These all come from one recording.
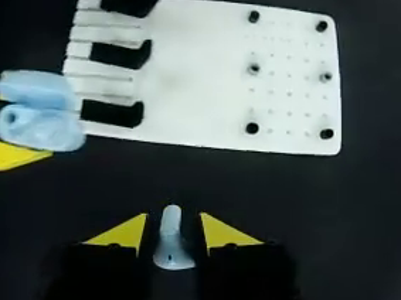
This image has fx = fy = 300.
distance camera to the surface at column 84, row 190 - 0.288 metres
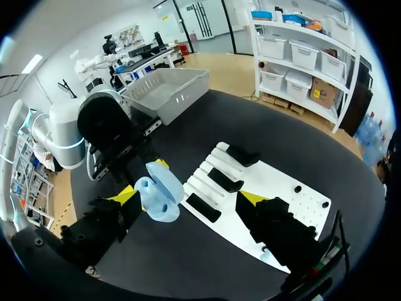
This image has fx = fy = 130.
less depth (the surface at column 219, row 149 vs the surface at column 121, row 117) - The surface at column 121, row 117
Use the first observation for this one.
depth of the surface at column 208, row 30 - 0.295 metres
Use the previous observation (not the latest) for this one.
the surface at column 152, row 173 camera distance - 0.291 metres
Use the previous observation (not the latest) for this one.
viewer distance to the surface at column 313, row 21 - 0.298 metres
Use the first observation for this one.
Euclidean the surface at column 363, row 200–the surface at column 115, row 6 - 0.337 metres
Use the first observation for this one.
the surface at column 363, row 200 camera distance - 0.295 metres
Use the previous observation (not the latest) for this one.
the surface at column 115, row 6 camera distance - 0.272 metres
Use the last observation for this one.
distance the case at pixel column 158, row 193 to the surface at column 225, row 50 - 3.947 metres
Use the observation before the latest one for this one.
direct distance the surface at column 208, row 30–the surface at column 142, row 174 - 0.163 metres
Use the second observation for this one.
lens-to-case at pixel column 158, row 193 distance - 0.114 metres
